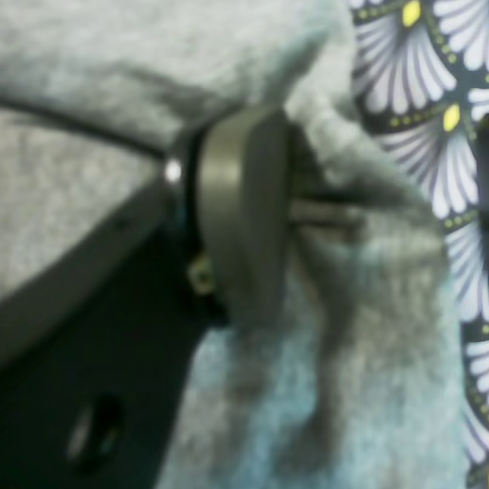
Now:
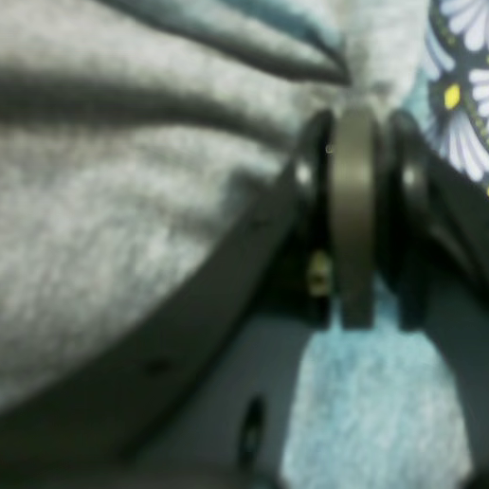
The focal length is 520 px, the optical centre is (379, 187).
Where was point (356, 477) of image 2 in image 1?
out of view
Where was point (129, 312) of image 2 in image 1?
hidden
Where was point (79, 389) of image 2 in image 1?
on the gripper
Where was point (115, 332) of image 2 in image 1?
hidden
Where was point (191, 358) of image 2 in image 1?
on the gripper
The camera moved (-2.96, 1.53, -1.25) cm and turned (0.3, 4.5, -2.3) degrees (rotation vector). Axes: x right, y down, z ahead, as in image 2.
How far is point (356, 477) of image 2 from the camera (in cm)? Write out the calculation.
In image 1: out of view, so can't triangulate
Depth ≈ 12.1 cm
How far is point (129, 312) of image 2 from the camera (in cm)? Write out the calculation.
In image 1: hidden, so can't triangulate
Depth ≈ 10.9 cm
